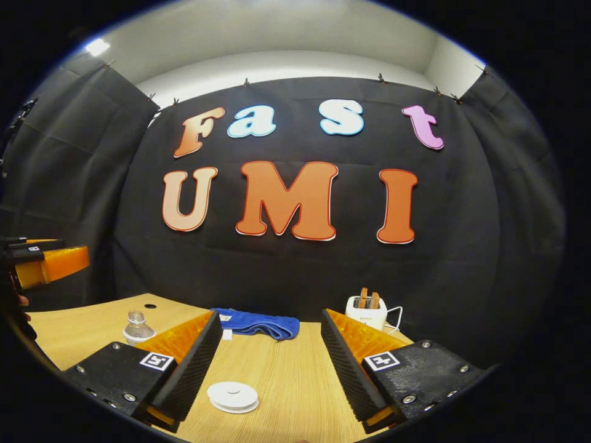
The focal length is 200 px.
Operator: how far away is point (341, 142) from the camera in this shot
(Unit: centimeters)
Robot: About 69.1cm.
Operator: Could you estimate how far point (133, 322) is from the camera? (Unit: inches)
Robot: About 6.9in.
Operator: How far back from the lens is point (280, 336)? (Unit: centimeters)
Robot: About 50.2cm.
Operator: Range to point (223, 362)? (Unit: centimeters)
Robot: About 34.1cm.
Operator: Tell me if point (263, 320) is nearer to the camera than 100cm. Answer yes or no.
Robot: Yes.
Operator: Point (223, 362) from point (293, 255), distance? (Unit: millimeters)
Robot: About 438mm.
